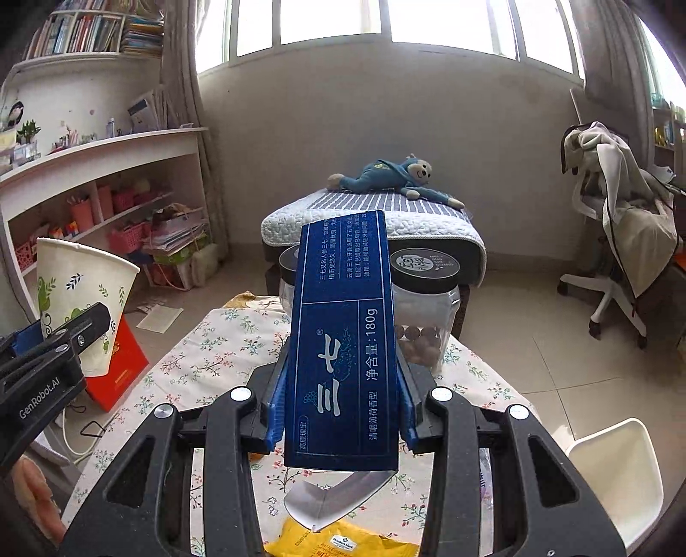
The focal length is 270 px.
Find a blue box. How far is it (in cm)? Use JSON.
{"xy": [341, 393], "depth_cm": 8.6}
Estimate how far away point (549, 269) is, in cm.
109.9
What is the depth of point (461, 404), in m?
0.070
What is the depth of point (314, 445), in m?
0.078
